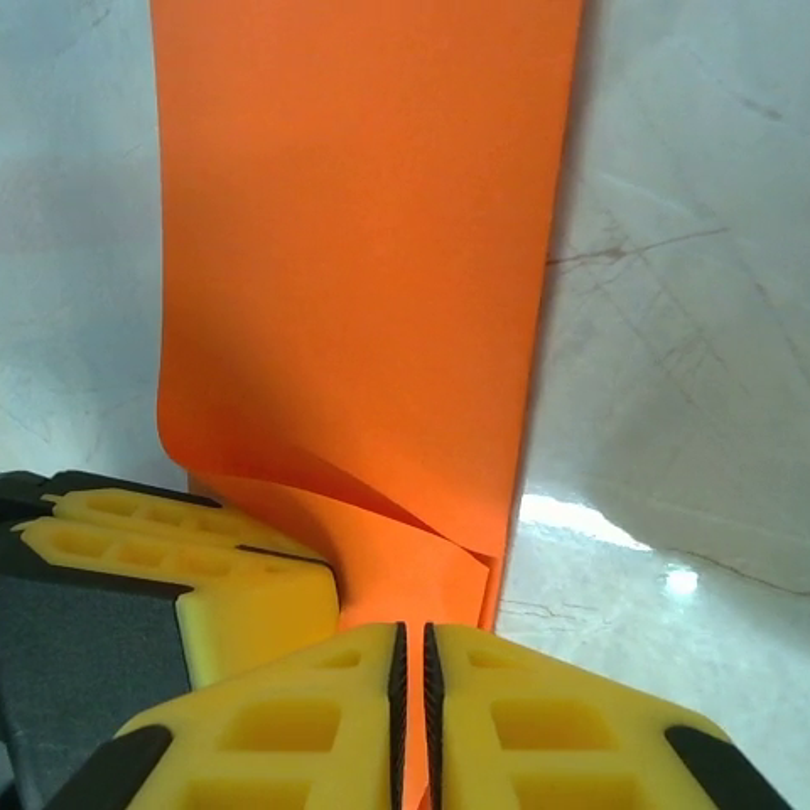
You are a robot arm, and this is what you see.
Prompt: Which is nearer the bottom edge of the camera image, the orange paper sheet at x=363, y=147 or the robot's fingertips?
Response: The robot's fingertips.

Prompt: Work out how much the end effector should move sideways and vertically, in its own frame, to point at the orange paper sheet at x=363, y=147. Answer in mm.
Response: Left: 9 millimetres, up: 62 millimetres.

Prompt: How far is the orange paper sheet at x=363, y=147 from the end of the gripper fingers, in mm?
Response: 81 millimetres.

